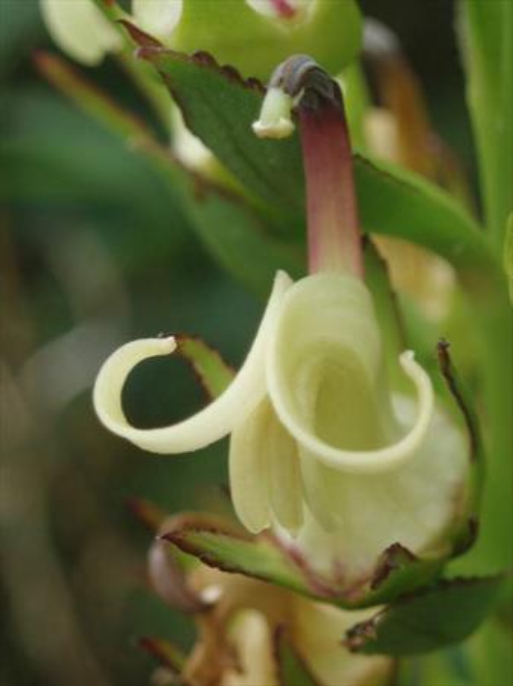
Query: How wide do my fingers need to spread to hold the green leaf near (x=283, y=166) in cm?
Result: ~0.7 centimeters
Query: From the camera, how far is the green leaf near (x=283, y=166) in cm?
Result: ~15.9 centimeters
